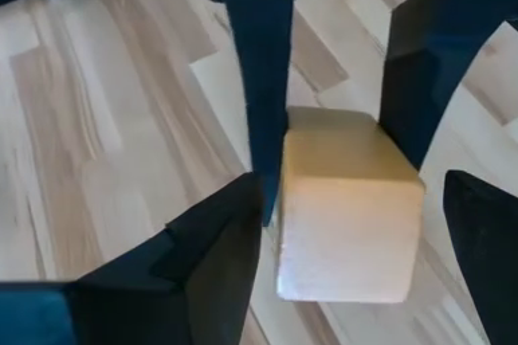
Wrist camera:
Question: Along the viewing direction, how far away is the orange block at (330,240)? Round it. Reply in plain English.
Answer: It's roughly 10 centimeters from the lens.

